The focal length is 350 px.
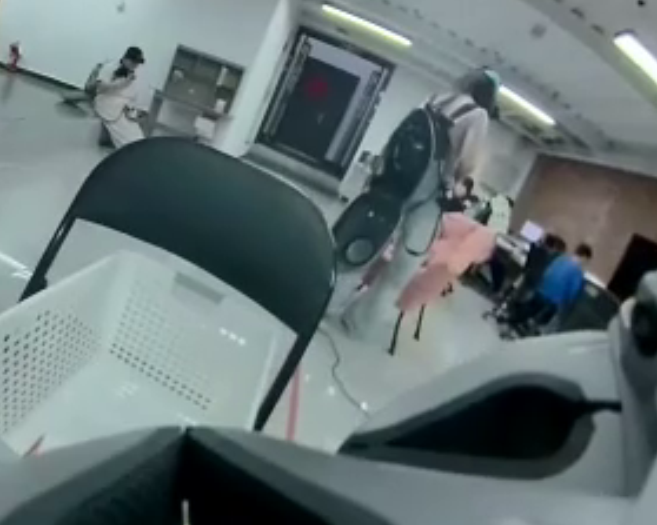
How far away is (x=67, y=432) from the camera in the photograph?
1.174 ft

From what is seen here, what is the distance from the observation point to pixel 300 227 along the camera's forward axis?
0.545 meters

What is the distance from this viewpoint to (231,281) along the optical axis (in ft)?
1.719

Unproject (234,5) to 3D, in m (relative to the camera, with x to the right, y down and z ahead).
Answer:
(-0.841, -2.937, 3.445)

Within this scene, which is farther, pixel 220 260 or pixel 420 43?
pixel 420 43

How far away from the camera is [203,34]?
3.487 m

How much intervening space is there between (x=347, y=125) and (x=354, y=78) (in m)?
0.833

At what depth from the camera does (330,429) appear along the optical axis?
51.92 inches

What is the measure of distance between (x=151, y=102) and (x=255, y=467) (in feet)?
14.623

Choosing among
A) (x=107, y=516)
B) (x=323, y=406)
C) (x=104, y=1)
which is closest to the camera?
(x=107, y=516)

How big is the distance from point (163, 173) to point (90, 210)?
136 millimetres

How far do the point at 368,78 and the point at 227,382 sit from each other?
6574 mm

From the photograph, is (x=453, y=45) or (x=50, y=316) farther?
(x=453, y=45)

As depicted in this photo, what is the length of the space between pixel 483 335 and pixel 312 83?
4.809 m

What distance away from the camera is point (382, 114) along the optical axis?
6.105 meters

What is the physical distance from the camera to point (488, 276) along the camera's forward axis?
5.575 metres

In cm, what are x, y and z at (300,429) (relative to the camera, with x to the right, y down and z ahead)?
(-7.1, 58.9, 122.6)

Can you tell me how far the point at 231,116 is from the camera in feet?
12.555

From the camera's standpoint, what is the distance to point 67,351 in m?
0.376

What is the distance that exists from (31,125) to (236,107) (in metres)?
2.305

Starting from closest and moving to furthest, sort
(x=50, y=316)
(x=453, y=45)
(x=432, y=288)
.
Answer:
1. (x=50, y=316)
2. (x=432, y=288)
3. (x=453, y=45)

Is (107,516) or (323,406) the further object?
(323,406)

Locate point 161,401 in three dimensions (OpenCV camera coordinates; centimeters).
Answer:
(-25.1, 22.9, 50.3)
